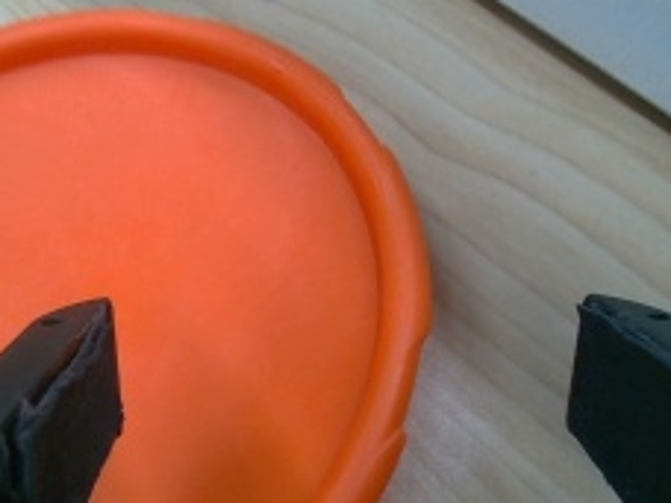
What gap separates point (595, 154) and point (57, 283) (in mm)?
126

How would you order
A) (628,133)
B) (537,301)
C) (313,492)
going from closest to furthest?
(313,492) < (537,301) < (628,133)

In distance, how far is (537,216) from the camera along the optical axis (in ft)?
0.486

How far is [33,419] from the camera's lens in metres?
0.063

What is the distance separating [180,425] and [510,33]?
130 millimetres

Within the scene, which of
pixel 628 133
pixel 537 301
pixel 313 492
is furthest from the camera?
pixel 628 133

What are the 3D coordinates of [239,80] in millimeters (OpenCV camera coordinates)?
(-25, -43, 164)

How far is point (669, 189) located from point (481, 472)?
78 millimetres

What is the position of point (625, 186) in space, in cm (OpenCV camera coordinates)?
(6.5, -1.4, 15.1)

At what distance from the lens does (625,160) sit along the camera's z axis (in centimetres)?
15.4

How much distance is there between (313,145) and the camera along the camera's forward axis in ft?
0.499

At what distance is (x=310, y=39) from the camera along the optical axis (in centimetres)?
17.9

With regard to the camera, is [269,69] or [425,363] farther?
[269,69]

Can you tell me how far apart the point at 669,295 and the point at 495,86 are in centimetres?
6.6

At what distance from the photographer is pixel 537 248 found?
0.144 m

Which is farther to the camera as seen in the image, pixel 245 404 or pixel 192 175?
pixel 192 175

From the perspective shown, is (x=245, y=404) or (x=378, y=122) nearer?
(x=245, y=404)

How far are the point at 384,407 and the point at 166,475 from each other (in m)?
0.042

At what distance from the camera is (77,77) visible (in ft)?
0.553

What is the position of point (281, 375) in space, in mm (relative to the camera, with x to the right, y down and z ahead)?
(-11, 26, 130)

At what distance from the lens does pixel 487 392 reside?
129mm

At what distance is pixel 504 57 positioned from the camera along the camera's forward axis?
0.171 meters

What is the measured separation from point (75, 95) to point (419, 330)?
111 mm
